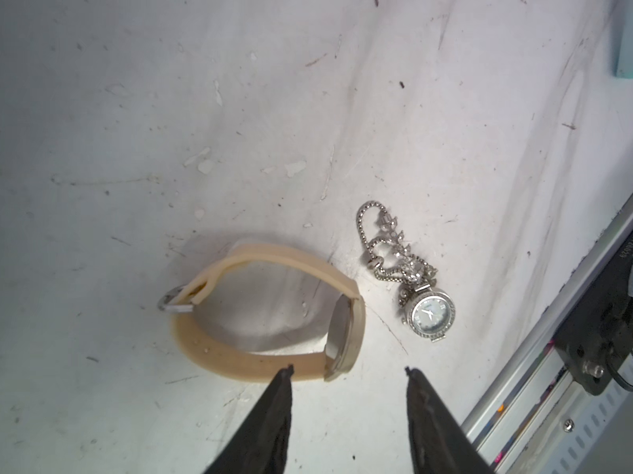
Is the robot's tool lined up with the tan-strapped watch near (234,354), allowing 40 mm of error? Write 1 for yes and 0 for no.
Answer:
0
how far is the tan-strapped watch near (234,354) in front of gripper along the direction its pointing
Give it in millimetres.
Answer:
21 mm or so.
